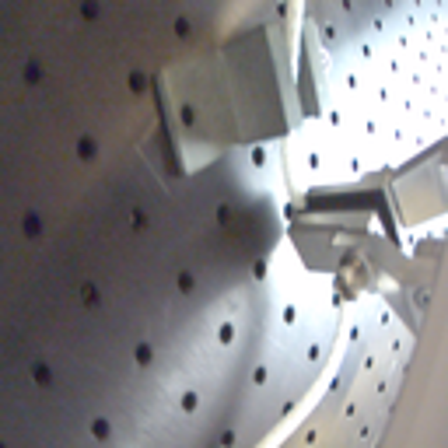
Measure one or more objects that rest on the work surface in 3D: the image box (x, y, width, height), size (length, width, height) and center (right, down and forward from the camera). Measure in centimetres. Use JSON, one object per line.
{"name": "gray metal bracket", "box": [158, 18, 168, 157], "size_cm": [5.4, 2.9, 2.8], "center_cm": [0.8, -3.5, 12.7]}

